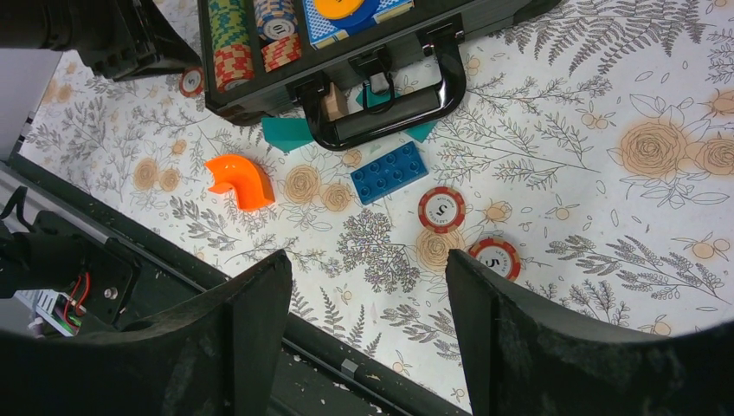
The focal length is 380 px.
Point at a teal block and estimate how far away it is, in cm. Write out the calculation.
Pixel: (286, 132)
Edges: (287, 118), (287, 151)
Apparent size = 151 - 118 = 33 px
Actual size: about 3.1 cm
Distance = focal length * actual size / apparent size = 380 * 3.1 / 33 = 35.7 cm
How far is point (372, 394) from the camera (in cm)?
31.1
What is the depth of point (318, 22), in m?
0.314
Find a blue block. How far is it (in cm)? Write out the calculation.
Pixel: (395, 169)
Edges: (357, 189), (420, 157)
Apparent size = sqrt((420 - 357)^2 + (189 - 157)^2) = 71 px
Actual size: about 6.2 cm
Distance = focal length * actual size / apparent size = 380 * 6.2 / 71 = 33.2 cm
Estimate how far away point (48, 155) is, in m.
0.514
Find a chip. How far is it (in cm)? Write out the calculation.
Pixel: (441, 205)
Edges: (418, 210), (465, 210)
Apparent size = 465 - 418 = 47 px
Actual size: about 3.9 cm
Distance = focal length * actual size / apparent size = 380 * 3.9 / 47 = 31.5 cm
